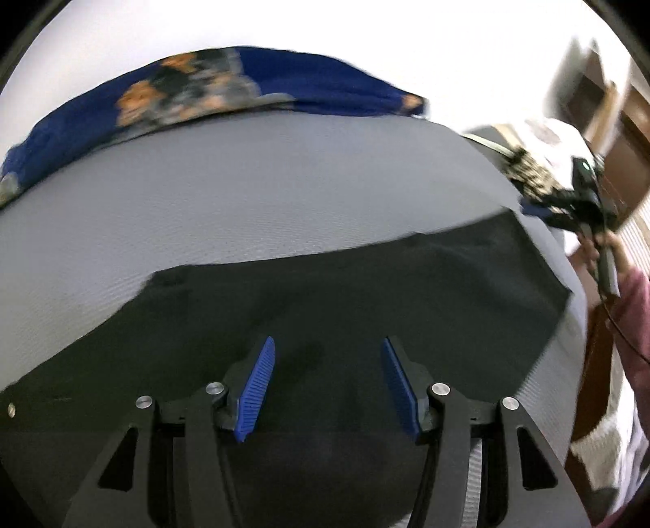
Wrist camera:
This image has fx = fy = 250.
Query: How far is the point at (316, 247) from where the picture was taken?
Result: Around 23.1 cm.
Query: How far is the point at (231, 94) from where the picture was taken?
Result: Around 28.8 cm.
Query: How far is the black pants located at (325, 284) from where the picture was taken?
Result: Around 20.1 cm.
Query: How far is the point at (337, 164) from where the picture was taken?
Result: Around 30.9 cm.
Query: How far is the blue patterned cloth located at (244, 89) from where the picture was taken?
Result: Around 28.9 cm.
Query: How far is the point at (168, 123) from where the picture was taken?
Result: Around 27.7 cm.
